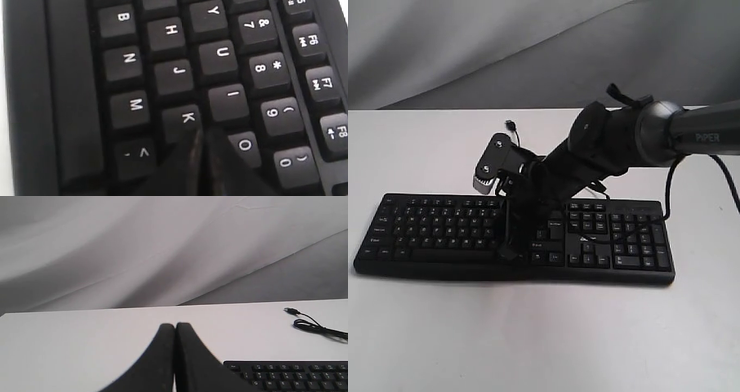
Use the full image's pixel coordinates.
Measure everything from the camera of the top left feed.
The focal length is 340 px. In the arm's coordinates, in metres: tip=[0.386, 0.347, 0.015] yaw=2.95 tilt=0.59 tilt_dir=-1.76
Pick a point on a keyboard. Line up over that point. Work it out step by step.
Keyboard: at (152, 41)
Going straight down, the gripper lands at: (203, 170)
Offset right in the image ≈ -0.021 m
Offset up in the image ≈ 0.051 m
Image right, in the arm's axes = (cos(yaw), sin(yaw)) = (cos(2.95), sin(2.95)) = (-0.982, 0.190)
Image up, in the arm's axes = (-sin(yaw), cos(yaw)) = (-0.190, -0.982)
Move = offset right × image right + offset up × image up = -0.021 × (-0.982, 0.190) + 0.051 × (-0.190, -0.982) = (0.011, -0.054) m
Goal = tip + move = (0.386, 0.347) + (0.011, -0.054) = (0.397, 0.293) m
Distance to move = √(0.011² + (-0.054)²) = 0.055 m
Lined up to begin with (within 0.02 m)? 0.055 ≥ 0.02, so no
